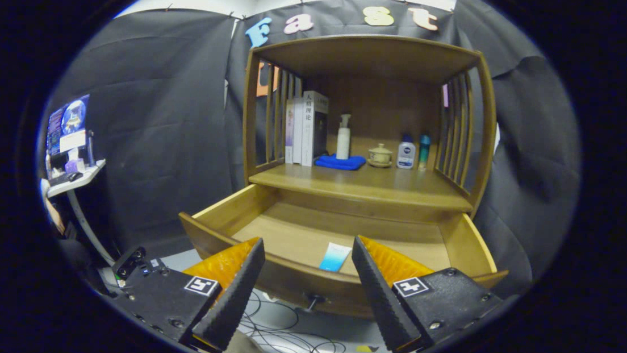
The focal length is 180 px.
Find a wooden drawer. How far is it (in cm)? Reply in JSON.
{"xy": [299, 221], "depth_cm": 45.3}
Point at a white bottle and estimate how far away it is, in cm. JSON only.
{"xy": [407, 149], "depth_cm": 57.3}
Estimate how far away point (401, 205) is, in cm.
31.9
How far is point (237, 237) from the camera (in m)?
0.361
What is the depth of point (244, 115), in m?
0.393
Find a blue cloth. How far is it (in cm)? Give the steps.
Location: (329, 161)
Endpoints: (316, 160), (363, 163)
Size in the image = sqrt((363 - 316)**2 + (163 - 160)**2) = 47 px
Real size ~ 15.4 cm
Depth = focal length * real size / size in the image = 180 * 15.4 / 47 = 59.0 cm
